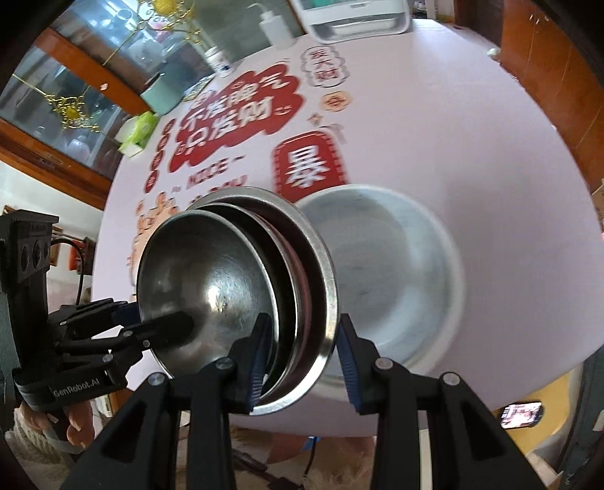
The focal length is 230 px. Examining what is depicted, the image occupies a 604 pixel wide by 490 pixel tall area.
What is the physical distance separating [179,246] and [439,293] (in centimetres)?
22.3

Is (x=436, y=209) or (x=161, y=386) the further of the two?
(x=436, y=209)

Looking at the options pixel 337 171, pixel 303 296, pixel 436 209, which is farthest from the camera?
pixel 337 171

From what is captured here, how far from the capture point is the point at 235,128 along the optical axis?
1.230ft

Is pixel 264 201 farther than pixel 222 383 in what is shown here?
Yes

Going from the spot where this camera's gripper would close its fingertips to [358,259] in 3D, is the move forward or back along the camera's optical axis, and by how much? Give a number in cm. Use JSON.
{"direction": "forward", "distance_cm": 9.9}

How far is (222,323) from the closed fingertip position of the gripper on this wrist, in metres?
0.057

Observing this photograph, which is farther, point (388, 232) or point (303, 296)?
point (388, 232)

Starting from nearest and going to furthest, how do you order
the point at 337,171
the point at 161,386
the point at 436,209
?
the point at 161,386 → the point at 436,209 → the point at 337,171

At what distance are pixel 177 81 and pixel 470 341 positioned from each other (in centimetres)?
96.0

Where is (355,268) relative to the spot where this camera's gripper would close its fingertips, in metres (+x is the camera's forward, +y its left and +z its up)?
(0.098, -0.052, 0.027)

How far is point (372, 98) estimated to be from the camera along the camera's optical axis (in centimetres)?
28.9

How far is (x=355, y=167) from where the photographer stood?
0.886 feet

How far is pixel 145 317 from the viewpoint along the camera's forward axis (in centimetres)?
13.4

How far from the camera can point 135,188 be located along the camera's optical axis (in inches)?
18.66

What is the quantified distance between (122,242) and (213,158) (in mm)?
315

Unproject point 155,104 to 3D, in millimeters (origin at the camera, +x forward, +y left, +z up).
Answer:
(493, 466, 489)

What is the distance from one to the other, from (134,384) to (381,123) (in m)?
0.638

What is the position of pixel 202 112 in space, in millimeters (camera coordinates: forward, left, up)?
(447, 249, 364)

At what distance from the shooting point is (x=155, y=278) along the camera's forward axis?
0.137 m

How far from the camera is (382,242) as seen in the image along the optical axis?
0.728ft

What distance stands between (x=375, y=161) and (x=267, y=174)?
153 mm

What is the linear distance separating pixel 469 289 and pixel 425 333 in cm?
6.9

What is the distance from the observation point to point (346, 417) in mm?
204

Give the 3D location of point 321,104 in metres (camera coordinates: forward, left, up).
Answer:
(0.319, -0.031, 0.256)

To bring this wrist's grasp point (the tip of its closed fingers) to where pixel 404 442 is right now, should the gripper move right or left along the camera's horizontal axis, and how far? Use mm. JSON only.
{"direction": "right", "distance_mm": 25}

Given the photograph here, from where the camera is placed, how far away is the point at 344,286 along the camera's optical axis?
22.7cm
